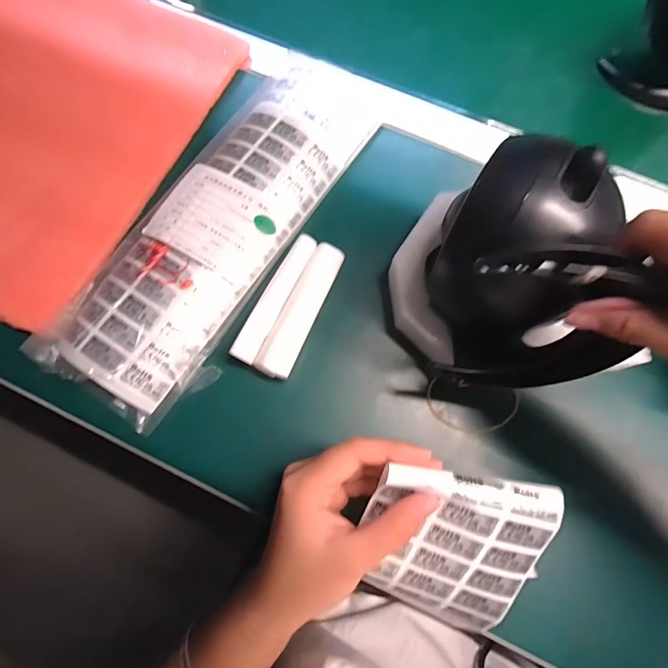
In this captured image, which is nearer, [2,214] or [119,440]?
[119,440]

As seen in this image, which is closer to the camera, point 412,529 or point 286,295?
point 412,529

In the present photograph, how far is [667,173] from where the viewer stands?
2.307 ft

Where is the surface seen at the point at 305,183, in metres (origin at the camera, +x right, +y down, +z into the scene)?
(-0.024, -0.127, 0.324)

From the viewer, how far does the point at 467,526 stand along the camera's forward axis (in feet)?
0.703

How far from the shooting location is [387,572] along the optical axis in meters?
0.235

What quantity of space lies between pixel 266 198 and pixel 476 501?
260 millimetres

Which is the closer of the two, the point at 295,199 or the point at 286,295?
the point at 286,295

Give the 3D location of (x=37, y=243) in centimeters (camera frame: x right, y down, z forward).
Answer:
(-25.1, -7.7, 32.5)

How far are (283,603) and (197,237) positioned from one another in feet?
0.819

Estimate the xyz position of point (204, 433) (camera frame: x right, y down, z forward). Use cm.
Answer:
(-9.5, 7.4, 28.3)

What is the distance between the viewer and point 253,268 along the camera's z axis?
0.307m

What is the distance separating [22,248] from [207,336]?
181mm

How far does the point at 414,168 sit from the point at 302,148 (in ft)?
0.315

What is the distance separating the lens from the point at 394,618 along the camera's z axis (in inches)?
12.56

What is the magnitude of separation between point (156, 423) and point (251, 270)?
0.441 feet

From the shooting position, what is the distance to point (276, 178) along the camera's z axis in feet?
1.030

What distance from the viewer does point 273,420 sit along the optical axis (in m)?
0.290

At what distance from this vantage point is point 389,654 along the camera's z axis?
299 mm

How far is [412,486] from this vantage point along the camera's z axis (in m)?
0.206

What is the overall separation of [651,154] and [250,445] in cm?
86.2

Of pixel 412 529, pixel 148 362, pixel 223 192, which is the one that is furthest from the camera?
pixel 223 192

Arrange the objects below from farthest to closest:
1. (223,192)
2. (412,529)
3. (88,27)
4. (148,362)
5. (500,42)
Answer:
(500,42)
(88,27)
(223,192)
(148,362)
(412,529)
